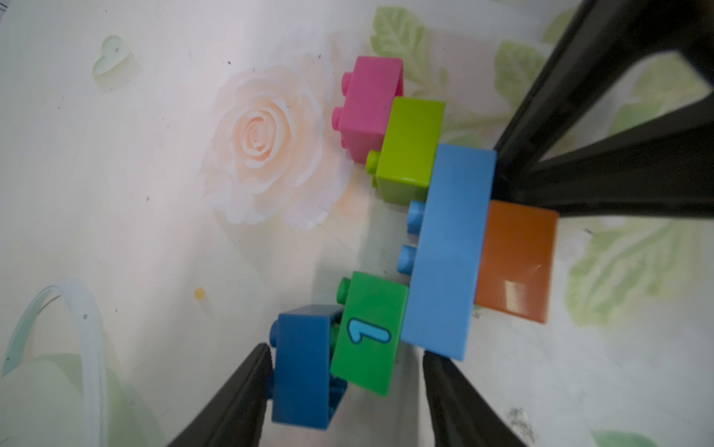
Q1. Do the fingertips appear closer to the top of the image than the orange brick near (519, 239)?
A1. No

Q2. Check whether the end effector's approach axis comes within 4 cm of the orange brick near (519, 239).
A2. No

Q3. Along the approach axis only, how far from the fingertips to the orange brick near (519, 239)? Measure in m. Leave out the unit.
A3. 0.005

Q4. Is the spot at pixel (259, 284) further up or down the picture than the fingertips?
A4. Up

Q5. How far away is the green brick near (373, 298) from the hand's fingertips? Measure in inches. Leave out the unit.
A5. 1.1

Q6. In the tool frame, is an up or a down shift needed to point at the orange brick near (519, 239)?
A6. up

